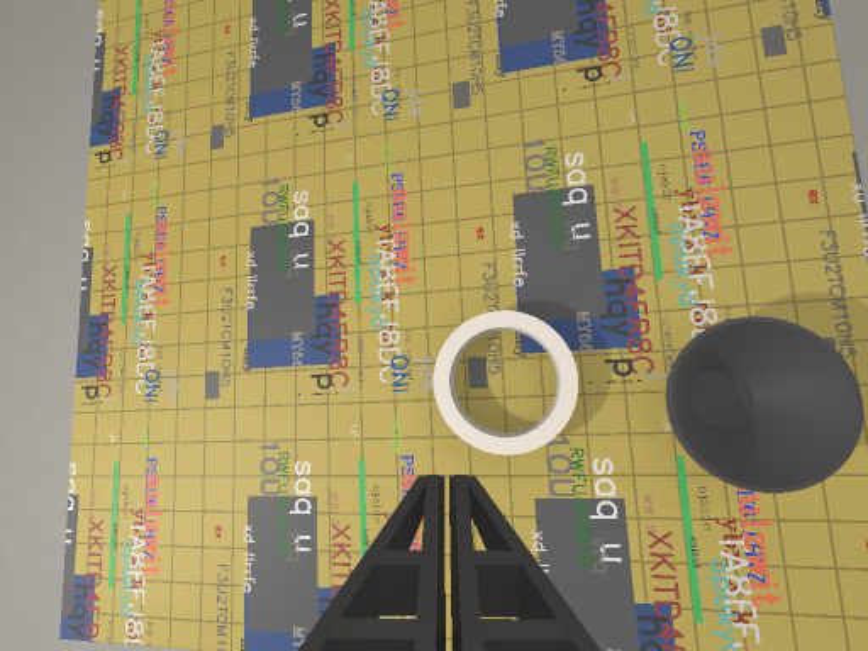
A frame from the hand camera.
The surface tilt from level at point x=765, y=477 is 63°.
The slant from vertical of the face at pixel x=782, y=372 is 32°.
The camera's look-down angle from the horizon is 77°.
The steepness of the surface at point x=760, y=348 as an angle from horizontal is 58°.
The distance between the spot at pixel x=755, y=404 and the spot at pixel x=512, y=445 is 16.2 cm.
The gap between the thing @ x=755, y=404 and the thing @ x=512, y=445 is 5.2 cm.
